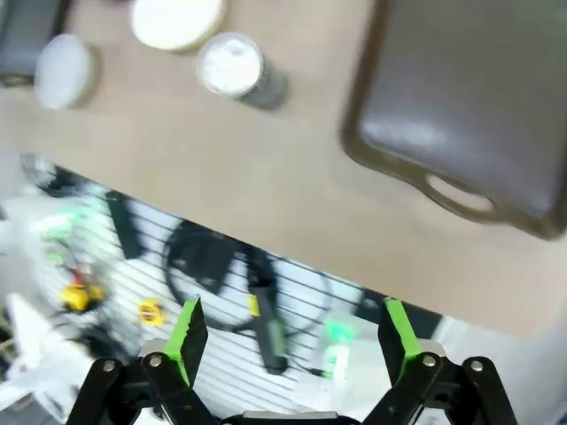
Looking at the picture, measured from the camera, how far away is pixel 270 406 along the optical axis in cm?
61.4

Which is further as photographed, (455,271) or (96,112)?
(96,112)

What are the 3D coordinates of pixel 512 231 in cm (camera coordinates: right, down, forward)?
(26.0, 1.4, 30.0)

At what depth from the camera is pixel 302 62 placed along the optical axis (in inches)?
12.70

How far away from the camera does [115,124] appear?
0.398 metres

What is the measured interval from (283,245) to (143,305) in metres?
0.416

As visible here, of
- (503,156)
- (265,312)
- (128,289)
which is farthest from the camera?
(128,289)

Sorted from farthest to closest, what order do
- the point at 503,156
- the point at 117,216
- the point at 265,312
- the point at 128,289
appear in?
the point at 128,289 > the point at 117,216 > the point at 265,312 > the point at 503,156

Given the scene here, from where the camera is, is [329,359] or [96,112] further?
[329,359]

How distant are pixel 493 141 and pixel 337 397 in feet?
1.402

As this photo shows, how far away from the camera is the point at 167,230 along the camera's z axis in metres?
0.584

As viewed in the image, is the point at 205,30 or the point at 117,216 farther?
the point at 117,216

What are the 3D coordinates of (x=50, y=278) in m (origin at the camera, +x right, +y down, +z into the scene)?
(-0.647, 0.164, 0.709)

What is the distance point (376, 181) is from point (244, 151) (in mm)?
151

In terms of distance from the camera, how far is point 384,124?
31.3cm

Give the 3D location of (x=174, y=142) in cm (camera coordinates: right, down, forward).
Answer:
(-13.8, -9.7, 38.0)

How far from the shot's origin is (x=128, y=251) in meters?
0.601

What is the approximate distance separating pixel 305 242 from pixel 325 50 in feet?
0.714

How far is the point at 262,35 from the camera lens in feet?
1.066

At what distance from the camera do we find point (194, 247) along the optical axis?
0.559 metres

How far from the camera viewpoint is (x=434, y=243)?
0.327 m

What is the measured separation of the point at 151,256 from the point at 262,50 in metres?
0.458
